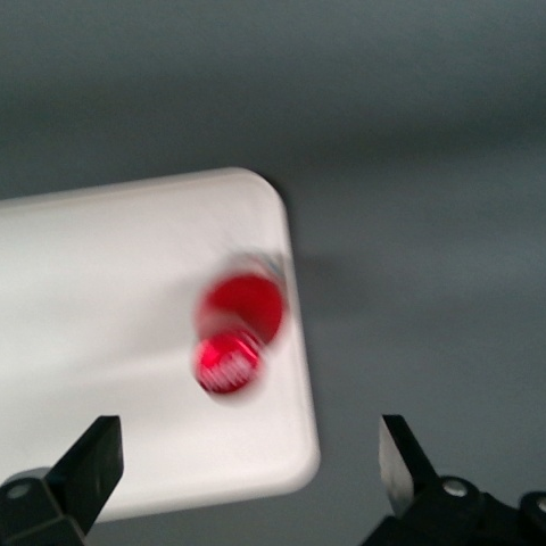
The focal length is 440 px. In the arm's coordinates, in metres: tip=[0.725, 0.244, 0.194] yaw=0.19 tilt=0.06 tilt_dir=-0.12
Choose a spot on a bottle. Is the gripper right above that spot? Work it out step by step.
Bottle: pixel (234, 334)
Where the gripper would land: (247, 347)
Offset right in the image ≈ -0.007 m
Offset up in the image ≈ 0.005 m
Image right, in the arm's axes = (cos(yaw), sin(yaw)) = (cos(0.19), sin(0.19)) = (0.982, 0.189)
Image up, in the arm's axes = (-sin(yaw), cos(yaw)) = (-0.189, 0.982)
Move = offset right · image right + offset up · image up = -0.007 · (0.982, 0.189) + 0.005 · (-0.189, 0.982) = (-0.008, 0.004) m
Target = tip + move = (0.725, 0.244) + (-0.008, 0.004) = (0.717, 0.248) m
Length of the move = √((-0.008)² + 0.004²) = 0.009 m
Lined up (within 0.02 m)? 0.009 < 0.02, so yes
